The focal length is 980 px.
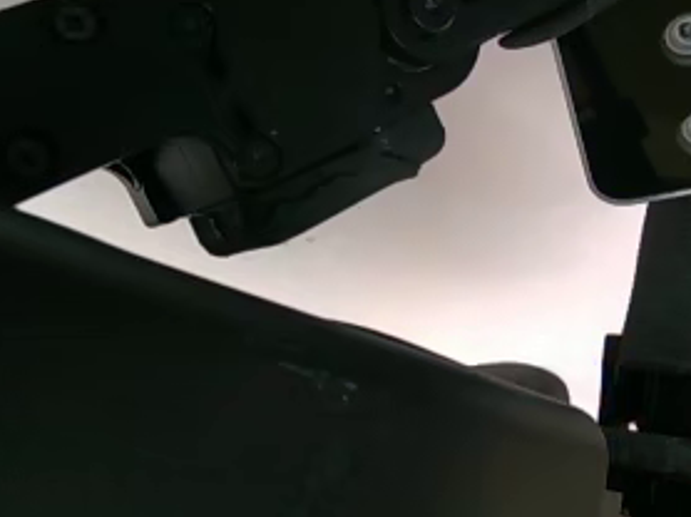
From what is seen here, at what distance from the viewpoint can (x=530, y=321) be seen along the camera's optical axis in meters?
0.36

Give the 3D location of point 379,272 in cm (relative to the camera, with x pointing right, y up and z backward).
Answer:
(1.1, -0.4, -31.2)

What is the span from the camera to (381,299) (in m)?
0.32

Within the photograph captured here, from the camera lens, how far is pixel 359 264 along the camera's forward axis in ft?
1.00

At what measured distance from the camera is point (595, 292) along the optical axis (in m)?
0.36

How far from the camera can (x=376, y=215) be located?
0.29 metres

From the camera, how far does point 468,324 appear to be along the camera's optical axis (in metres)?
0.35

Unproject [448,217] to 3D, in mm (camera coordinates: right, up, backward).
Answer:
(32, 13, -303)

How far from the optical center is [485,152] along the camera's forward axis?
0.29 meters

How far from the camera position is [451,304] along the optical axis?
1.101ft

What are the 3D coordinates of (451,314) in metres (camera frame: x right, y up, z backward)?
(0.037, -0.019, -0.339)

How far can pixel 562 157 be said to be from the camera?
300mm
